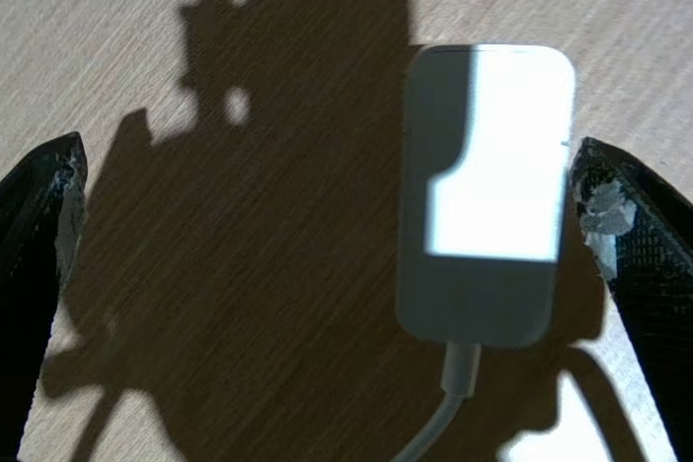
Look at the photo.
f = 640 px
(1) More than 50mm wide: is that true of the white adapter seen at <489, 92>? Yes or no?
Solution: no
(2) In this picture, how far from the camera is the white adapter seen at <489, 92>?
Solution: Measured from the camera, the white adapter seen at <489, 92> is 109mm away.
(3) What's the overall length of the white adapter seen at <489, 92>?
Solution: The true length of the white adapter seen at <489, 92>, not its pixel size, is 54mm.
